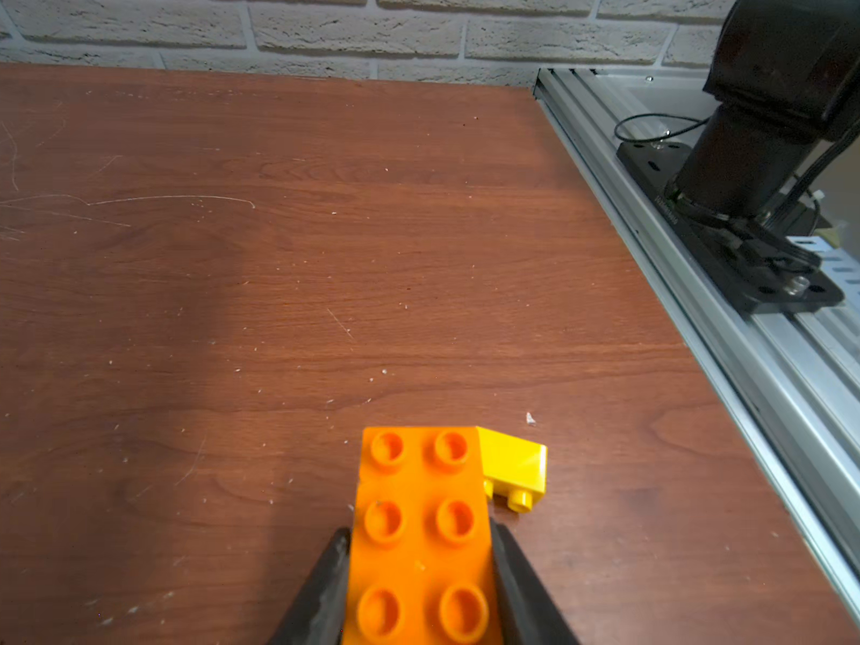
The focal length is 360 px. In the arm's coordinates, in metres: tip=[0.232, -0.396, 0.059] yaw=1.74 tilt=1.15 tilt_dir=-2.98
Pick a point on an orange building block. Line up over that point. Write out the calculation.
Orange building block: at (422, 587)
Going straight down, the gripper lands at: (423, 537)
Offset right in the image ≈ -0.001 m
Offset up in the image ≈ -0.011 m
Image right, in the arm's axes = (cos(yaw), sin(yaw)) = (cos(1.74), sin(1.74)) = (-0.168, 0.986)
Image up, in the arm's axes = (-sin(yaw), cos(yaw)) = (-0.986, -0.168)
Move = offset right × image right + offset up × image up = -0.001 × (-0.168, 0.986) + (-0.011) × (-0.986, -0.168) = (0.011, 0.001) m
New position = tip + move = (0.232, -0.396) + (0.011, 0.001) = (0.243, -0.395) m
Distance to move = √(0.011² + 0.001²) = 0.011 m
Lined up already (within 0.02 m)? 0.011 < 0.02, so yes
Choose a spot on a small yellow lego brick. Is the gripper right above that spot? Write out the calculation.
Small yellow lego brick: at (511, 458)
Going straight down, the gripper lands at: (423, 537)
Offset right in the image ≈ 0.036 m
Offset up in the image ≈ 0.033 m
Image right, in the arm's axes = (cos(yaw), sin(yaw)) = (cos(1.74), sin(1.74)) = (-0.168, 0.986)
Image up, in the arm's axes = (-sin(yaw), cos(yaw)) = (-0.986, -0.168)
Move = offset right × image right + offset up × image up = 0.036 × (-0.168, 0.986) + 0.033 × (-0.986, -0.168) = (-0.039, 0.030) m
New position = tip + move = (0.232, -0.396) + (-0.039, 0.030) = (0.193, -0.366) m
Distance to move = √((-0.039)² + 0.030²) = 0.049 m
Lined up (within 0.02 m)? 0.049 ≥ 0.02, so no
